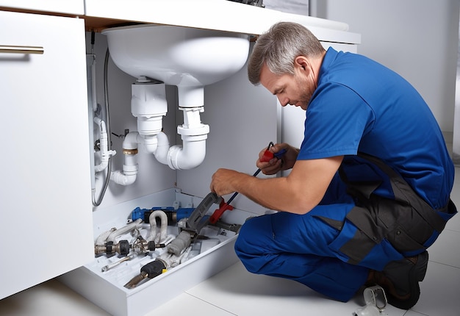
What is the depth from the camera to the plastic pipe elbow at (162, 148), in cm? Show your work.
Opposite edges: (163, 132), (160, 162)
True size parallel to the image plane ≈ 11.1 cm
Apparent size = √((163 - 160)² + (162 - 132)²) = 30 px
Focal length ≈ 440 px
Depth = focal length · true size / apparent size = 440 · 11.1 / 30 = 162.8 cm
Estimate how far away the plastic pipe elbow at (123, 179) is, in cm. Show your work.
Opposite edges: (110, 176), (135, 180)
True size parallel to the image plane ≈ 9.7 cm
Apparent size = √((135 - 110)² + (180 - 176)²) = 25 px
Depth = focal length · true size / apparent size = 440 · 9.7 / 25 = 170.7 cm
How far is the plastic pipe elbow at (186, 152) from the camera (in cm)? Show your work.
Opposite edges: (167, 152), (205, 152)
True size parallel to the image plane ≈ 13.3 cm
Apparent size = 205 - 167 = 38 px
Depth = focal length · true size / apparent size = 440 · 13.3 / 38 = 154.0 cm
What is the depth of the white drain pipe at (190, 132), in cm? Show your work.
Opposite edges: (164, 84), (164, 165)
True size parallel to the image plane ≈ 27.2 cm
Apparent size = 165 - 84 = 81 px
Depth = focal length · true size / apparent size = 440 · 27.2 / 81 = 147.8 cm
